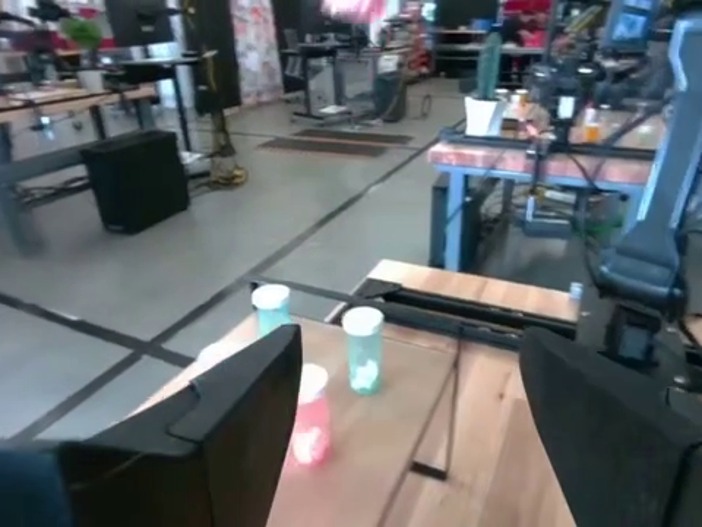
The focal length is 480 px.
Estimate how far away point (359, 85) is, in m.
6.023
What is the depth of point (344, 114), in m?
5.802
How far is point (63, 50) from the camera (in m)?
3.176
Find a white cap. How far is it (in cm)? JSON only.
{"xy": [363, 319], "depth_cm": 33.3}
